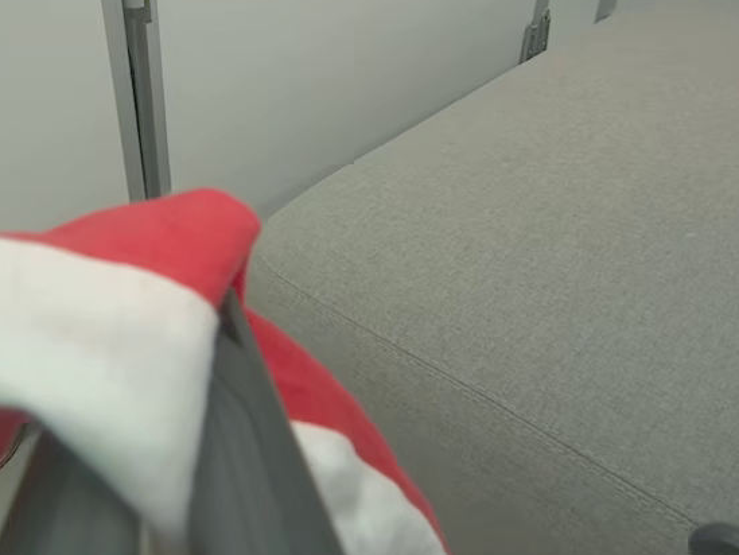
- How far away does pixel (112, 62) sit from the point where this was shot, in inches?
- 25.0 inches
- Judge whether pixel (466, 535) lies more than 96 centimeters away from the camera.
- Nope
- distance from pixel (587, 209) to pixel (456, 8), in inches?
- 30.9 inches
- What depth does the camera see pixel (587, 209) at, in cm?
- 58.7 centimeters
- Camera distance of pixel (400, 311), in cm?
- 50.8 centimeters
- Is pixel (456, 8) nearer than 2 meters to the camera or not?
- Yep
